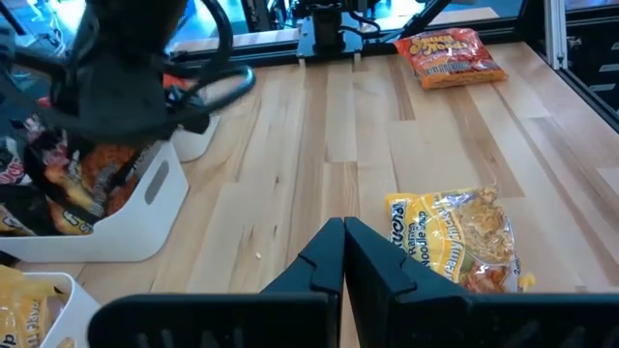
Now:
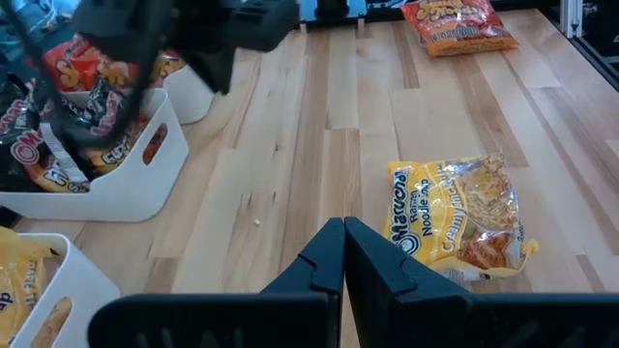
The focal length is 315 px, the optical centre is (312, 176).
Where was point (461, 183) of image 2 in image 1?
[458, 215]
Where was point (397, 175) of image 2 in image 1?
[395, 207]
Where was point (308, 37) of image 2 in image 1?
[306, 71]
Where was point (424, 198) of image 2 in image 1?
[421, 231]
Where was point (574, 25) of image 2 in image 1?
[560, 58]
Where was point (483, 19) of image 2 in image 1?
[473, 54]
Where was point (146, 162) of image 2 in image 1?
[148, 202]
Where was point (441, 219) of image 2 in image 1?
[439, 252]
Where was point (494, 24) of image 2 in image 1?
[484, 58]
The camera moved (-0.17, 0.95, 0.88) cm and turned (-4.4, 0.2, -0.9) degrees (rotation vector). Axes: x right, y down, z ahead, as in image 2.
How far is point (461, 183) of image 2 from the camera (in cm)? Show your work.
In image 1: (458, 215)
Lens distortion: small
Corrected for the turn = (458, 215) rotated by (4.4, -0.2, 0.9) degrees = (455, 193)
Shift in y = 193 − 183 = 10 px
Pixels from centre = 193 − 176 = 17 px
Depth = (focal length × move down − pixels from centre × move ahead) ÷ shift = (315 × 0.95 − 17 × 0.88) ÷ 10 = (299.25 − 14.96) ÷ 10 = 284.29 ÷ 10 = 28.4 cm
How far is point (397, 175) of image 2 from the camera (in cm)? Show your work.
In image 1: (395, 207)
Lens distortion: small
Corrected for the turn = (395, 207) rotated by (4.4, -0.2, 0.9) degrees = (393, 184)
Shift in y = 184 − 175 = 9 px, too small to triangulate
Depth ≈ 30.3 cm
